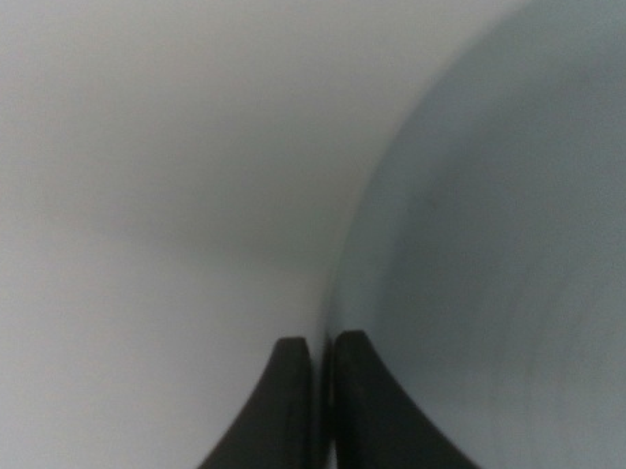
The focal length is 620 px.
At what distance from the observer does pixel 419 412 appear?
0.295 feet

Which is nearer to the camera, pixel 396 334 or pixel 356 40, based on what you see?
pixel 396 334

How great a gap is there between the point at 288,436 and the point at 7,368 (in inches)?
3.64

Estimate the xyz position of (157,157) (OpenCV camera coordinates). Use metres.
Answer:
(-0.039, -0.019, 0.154)

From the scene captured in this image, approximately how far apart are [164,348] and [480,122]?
0.09 metres

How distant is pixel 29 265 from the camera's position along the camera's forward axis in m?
0.15

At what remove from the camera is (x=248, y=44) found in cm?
16.0

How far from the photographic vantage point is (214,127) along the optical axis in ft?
0.51

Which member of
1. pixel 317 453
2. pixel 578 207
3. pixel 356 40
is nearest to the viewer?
pixel 317 453

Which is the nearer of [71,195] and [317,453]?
[317,453]

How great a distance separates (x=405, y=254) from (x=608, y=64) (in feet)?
0.21

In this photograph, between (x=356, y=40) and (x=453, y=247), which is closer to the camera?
(x=453, y=247)

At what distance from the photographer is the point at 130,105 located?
155 mm

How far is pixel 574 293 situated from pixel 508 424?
3.3 centimetres

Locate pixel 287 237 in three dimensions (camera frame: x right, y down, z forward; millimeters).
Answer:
(-6, 1, 154)

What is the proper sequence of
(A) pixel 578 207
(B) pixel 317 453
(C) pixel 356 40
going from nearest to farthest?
(B) pixel 317 453, (A) pixel 578 207, (C) pixel 356 40

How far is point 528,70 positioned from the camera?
14.2cm

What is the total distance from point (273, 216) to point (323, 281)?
0.02 m

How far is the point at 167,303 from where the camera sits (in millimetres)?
150

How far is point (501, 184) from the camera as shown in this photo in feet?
0.45

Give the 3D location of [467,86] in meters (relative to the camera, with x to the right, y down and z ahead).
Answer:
(0.035, -0.034, 0.143)

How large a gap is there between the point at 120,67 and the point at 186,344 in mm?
72

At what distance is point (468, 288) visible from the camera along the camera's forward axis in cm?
13.7
